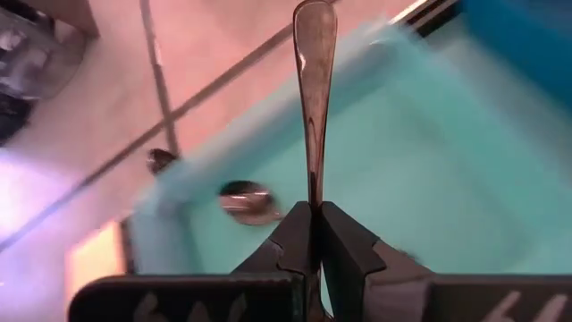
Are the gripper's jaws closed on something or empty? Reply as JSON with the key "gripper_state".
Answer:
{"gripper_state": "closed on something"}
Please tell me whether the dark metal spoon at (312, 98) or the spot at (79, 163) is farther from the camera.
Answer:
The spot at (79, 163) is more distant.
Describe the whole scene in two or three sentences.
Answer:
A black gripper holds a slim, shiny metal utensil in the foreground. Behind it, out of focus, is a turquoise container with a spoon in it, resting on a pale surface of large tiles with dark lines between them. Something blue is at the top right, and other blurry items are on the left.
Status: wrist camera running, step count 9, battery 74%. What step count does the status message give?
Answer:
The step count is 9.
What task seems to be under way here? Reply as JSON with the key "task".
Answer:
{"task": "picking up or moving metal cutlery"}
